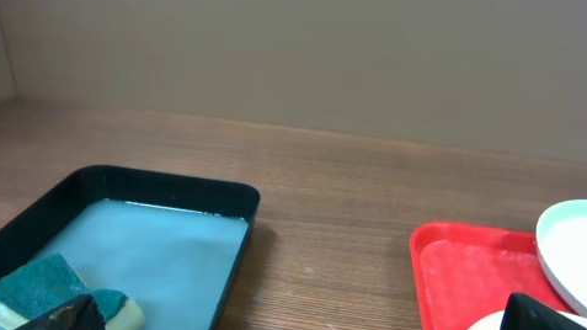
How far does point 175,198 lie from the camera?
40.3 centimetres

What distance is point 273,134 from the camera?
597 millimetres

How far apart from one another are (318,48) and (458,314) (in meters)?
0.39

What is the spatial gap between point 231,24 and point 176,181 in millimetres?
273

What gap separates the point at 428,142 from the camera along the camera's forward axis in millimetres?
605

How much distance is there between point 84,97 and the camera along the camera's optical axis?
65.6 cm

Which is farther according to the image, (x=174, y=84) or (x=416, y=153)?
(x=174, y=84)

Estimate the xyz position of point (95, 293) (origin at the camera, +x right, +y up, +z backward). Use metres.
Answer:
(-0.135, -0.088, -0.273)

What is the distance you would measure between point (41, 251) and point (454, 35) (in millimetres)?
528

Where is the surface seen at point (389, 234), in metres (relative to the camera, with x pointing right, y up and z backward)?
(0.098, -0.071, -0.403)

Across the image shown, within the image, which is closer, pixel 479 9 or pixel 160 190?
pixel 160 190

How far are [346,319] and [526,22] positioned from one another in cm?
44.6

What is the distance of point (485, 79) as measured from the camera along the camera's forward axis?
0.55 m

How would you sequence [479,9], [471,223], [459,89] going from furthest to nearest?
[459,89] > [479,9] > [471,223]

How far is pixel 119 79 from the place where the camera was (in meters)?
0.63

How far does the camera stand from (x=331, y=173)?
0.51 m

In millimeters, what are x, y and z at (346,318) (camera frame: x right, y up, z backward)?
(41, -119, -307)

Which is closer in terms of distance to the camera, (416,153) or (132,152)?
(132,152)

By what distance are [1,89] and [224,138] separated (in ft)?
1.28

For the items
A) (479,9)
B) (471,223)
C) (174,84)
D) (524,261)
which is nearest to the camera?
(524,261)

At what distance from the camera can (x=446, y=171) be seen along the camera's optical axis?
532mm

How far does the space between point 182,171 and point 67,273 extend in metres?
0.21

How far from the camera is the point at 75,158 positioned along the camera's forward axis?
0.49 metres
